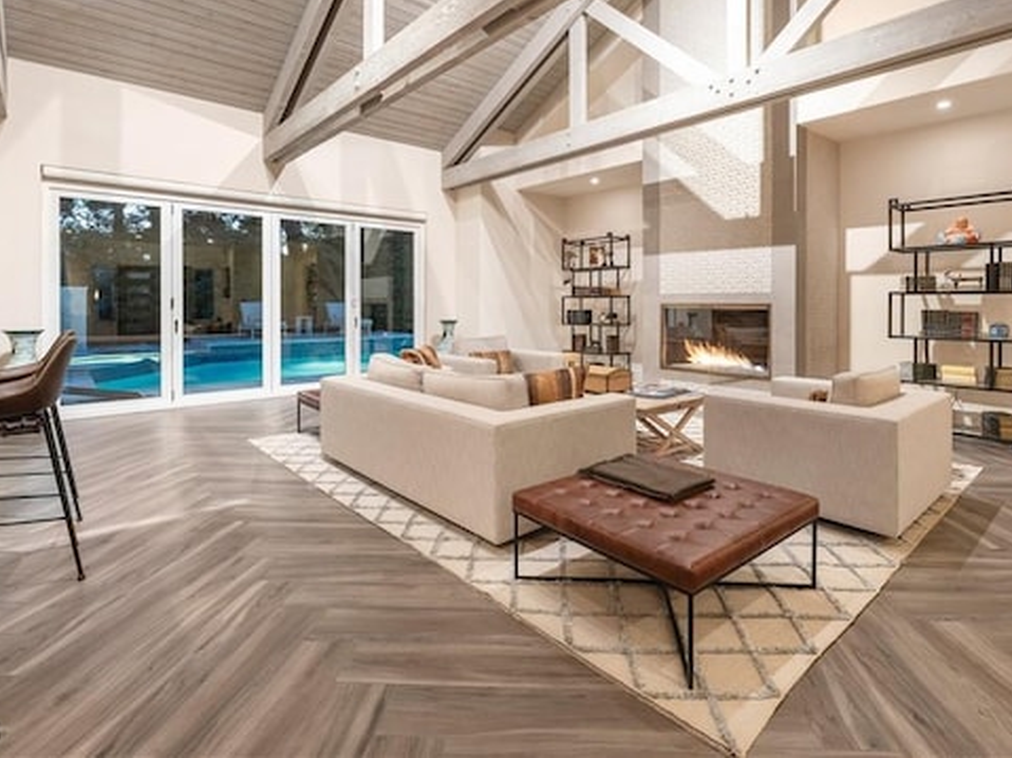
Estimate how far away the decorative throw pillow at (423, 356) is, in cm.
462.5
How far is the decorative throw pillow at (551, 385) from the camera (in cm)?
291.9
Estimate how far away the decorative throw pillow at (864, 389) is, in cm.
275.6
